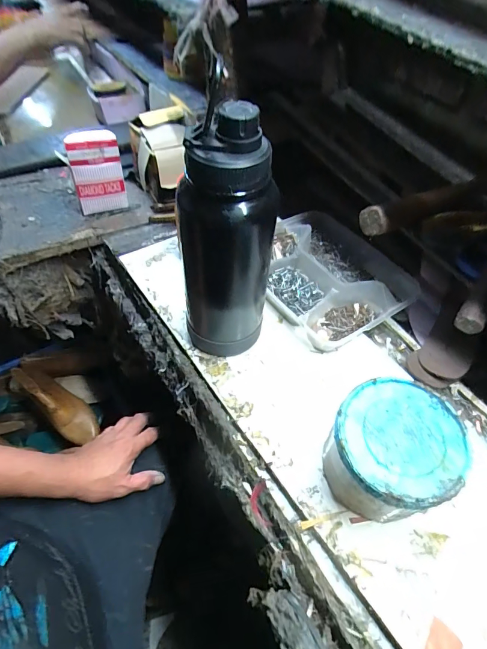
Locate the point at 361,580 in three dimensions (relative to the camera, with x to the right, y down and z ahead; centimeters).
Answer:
(9.7, 21.1, 30.7)

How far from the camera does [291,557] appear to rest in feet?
1.11

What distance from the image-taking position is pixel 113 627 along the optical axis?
0.43m

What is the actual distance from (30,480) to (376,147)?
675 millimetres

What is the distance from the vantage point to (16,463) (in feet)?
1.47

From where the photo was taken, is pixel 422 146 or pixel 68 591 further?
pixel 422 146

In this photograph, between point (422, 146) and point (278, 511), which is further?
point (422, 146)

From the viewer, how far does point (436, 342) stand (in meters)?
0.45

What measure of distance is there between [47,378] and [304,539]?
2.396ft

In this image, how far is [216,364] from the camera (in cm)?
43.0

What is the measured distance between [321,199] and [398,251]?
0.19 metres

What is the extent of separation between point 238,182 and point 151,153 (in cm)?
35.4

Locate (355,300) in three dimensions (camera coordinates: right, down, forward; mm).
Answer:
(146, -32, 487)

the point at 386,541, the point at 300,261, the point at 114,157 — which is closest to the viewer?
the point at 386,541

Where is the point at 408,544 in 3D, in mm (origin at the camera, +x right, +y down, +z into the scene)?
(144, 191, 324)

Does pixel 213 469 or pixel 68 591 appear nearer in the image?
pixel 68 591

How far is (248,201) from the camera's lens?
0.957 ft

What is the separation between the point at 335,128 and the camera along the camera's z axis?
0.64 metres

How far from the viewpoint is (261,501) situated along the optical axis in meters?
0.36

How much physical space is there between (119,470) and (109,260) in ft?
1.01

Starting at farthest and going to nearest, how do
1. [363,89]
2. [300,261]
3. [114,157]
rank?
[363,89], [114,157], [300,261]

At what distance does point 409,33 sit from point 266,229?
0.18 metres

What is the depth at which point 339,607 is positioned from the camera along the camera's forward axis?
0.31 m
